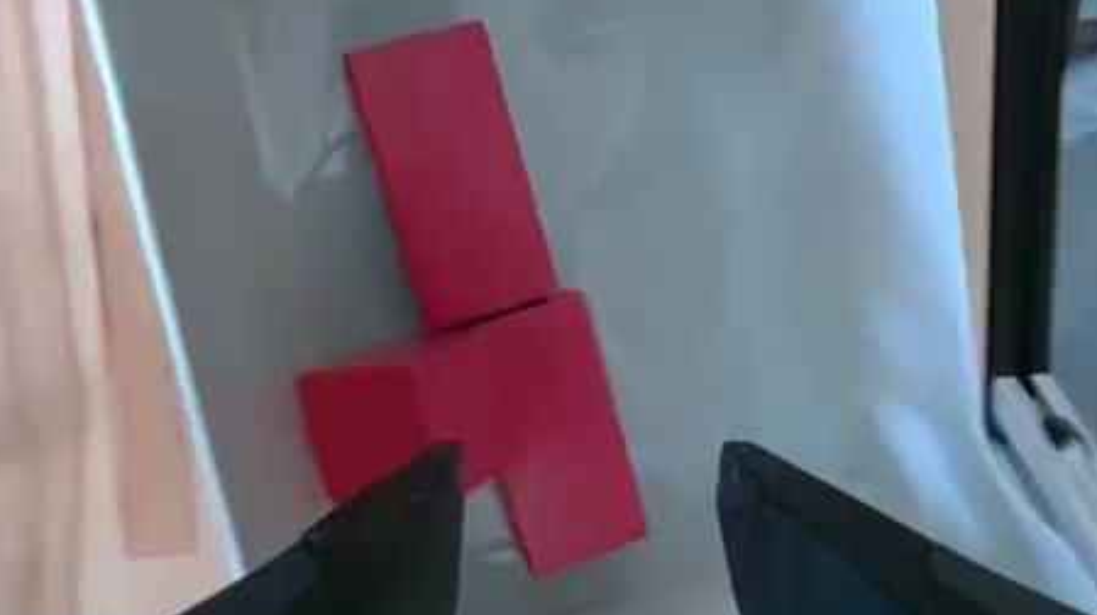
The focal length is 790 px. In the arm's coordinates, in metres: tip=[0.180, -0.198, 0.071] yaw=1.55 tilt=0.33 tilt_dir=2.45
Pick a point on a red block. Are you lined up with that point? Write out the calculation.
Red block: at (492, 408)
Going straight down, the gripper lands at: (519, 406)
Offset right in the image ≈ -0.006 m
Offset up in the image ≈ 0.000 m
Image right, in the arm's axes = (cos(yaw), sin(yaw)) = (cos(1.55), sin(1.55)) = (0.021, 1.000)
Image up, in the arm's axes = (-sin(yaw), cos(yaw)) = (-1.000, 0.021)
Move = offset right × image right + offset up × image up = -0.006 × (0.021, 1.000) + 0.000 × (-1.000, 0.021) = (0.000, -0.006) m
New position = tip + move = (0.180, -0.198) + (0.000, -0.006) = (0.180, -0.204) m
Distance to move = √(0.000² + (-0.006)²) = 0.006 m
Lined up (within 0.02 m)? 0.006 < 0.02, so yes
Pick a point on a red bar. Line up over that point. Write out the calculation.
Red bar: at (450, 172)
Going straight down, the gripper lands at: (519, 406)
Offset right in the image ≈ -0.013 m
Offset up in the image ≈ 0.051 m
Image right, in the arm's axes = (cos(yaw), sin(yaw)) = (cos(1.55), sin(1.55)) = (0.021, 1.000)
Image up, in the arm's axes = (-sin(yaw), cos(yaw)) = (-1.000, 0.021)
Move = offset right × image right + offset up × image up = -0.013 × (0.021, 1.000) + 0.051 × (-1.000, 0.021) = (-0.051, -0.012) m
New position = tip + move = (0.180, -0.198) + (-0.051, -0.012) = (0.129, -0.210) m
Distance to move = √((-0.051)² + (-0.012)²) = 0.052 m
Lined up already (within 0.02 m)? 0.052 ≥ 0.02, so no
